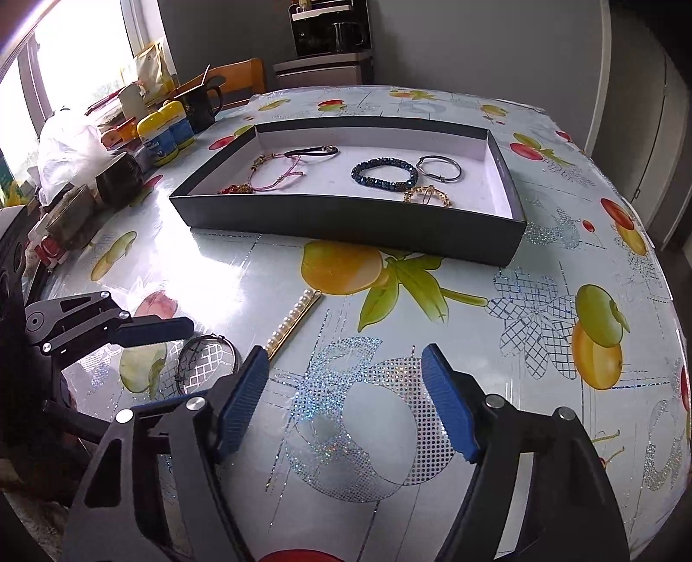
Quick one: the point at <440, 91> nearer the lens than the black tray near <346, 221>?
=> no
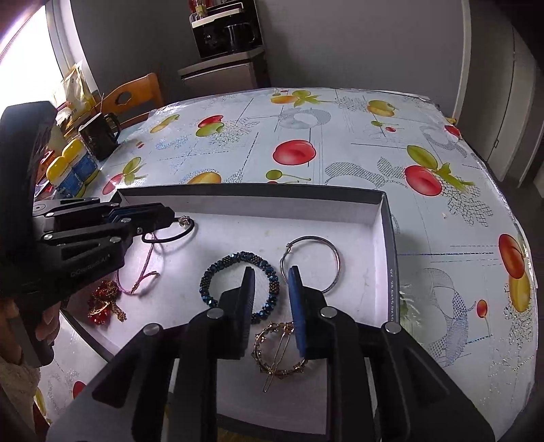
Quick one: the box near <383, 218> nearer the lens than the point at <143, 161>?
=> yes
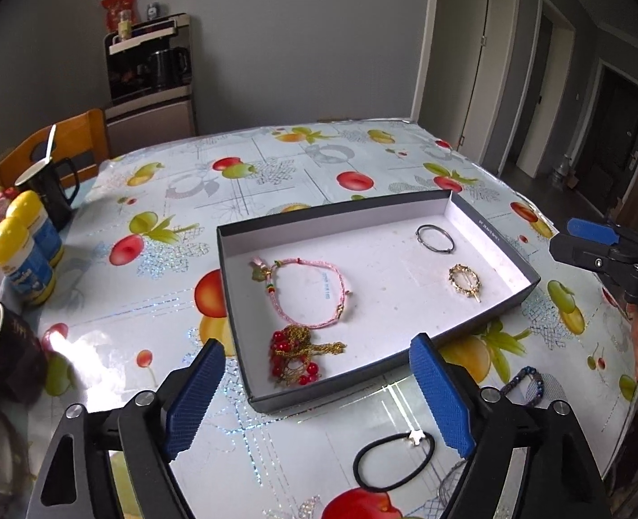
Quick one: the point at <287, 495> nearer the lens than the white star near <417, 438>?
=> yes
